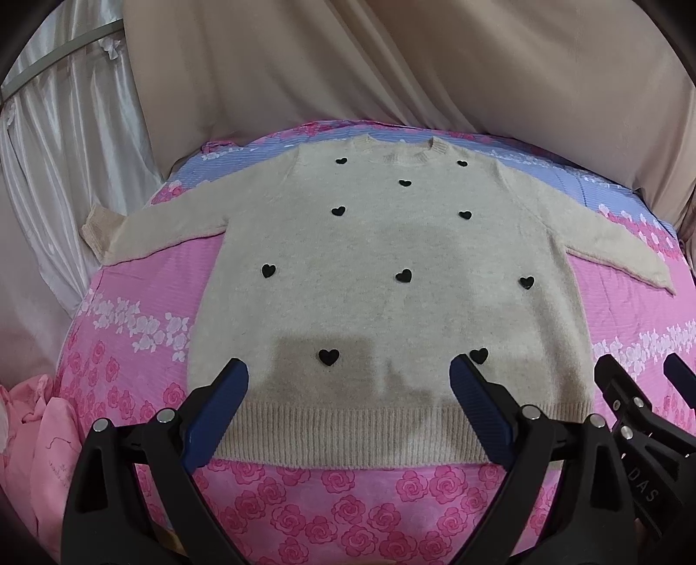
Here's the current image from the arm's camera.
1. Depth estimate for the pink floral bedspread near (131,313), please.
31.6 cm
2. Range to the beige drape near (392,65)?
42.9 cm
3. How far away does the ribbed hem near (348,439) sit from the point where this was shot?
21.8 cm
4. Estimate the true distance between the small beige knit sweater near (392,278) and the beige drape near (392,65).
48.2 cm
5. how far is it the spot at (516,232) to the ribbed hem near (348,439)
35.8 cm
6. Could you work out the distance between the spot at (336,163) and the pink floral bedspread near (131,313)?
43.4 cm
7. Could you estimate how much farther the spot at (322,172) is from the camera than the small beige knit sweater near (392,278)?
12.7 cm
